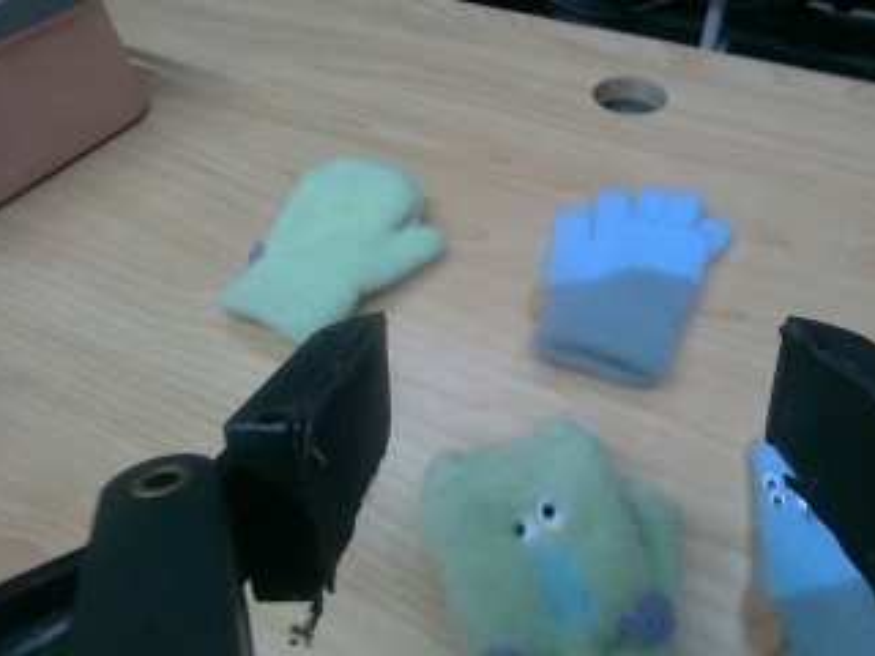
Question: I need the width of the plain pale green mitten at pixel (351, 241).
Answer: 0.106 metres

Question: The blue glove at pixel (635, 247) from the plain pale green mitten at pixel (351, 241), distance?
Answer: 0.136 metres

